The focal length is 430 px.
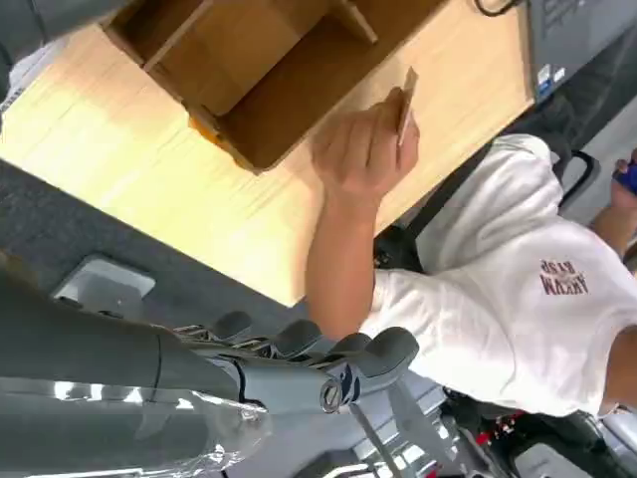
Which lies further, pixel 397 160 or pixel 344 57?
pixel 397 160

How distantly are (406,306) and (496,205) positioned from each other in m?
0.328

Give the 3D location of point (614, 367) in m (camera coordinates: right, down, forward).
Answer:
(0.442, 0.193, 0.674)

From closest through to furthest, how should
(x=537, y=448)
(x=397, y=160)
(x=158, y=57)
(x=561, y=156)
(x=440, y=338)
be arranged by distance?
(x=158, y=57) < (x=397, y=160) < (x=440, y=338) < (x=561, y=156) < (x=537, y=448)

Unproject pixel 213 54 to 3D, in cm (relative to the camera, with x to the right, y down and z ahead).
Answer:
(-6.3, -11.1, 25.5)

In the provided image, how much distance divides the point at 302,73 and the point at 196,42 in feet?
0.214

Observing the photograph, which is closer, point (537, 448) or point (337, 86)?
point (337, 86)

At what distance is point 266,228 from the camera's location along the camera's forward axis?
503 mm

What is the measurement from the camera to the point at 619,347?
2.222 ft

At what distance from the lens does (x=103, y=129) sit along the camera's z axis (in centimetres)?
32.0

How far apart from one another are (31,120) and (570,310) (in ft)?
2.433

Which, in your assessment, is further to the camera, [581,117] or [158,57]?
[581,117]

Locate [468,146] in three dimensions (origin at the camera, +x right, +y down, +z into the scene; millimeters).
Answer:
(210, -130, 626)

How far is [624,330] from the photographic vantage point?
2.267 feet

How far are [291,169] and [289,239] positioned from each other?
0.364 feet

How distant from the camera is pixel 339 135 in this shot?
1.391ft

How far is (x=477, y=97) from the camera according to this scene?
557 millimetres

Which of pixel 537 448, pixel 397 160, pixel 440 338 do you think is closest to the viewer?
pixel 397 160

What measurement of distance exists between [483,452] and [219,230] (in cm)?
170.9

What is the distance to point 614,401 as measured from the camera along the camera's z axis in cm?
68.5

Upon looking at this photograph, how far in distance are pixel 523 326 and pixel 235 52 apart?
59.5 centimetres

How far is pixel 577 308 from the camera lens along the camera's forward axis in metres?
0.697

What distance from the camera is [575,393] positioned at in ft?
2.187
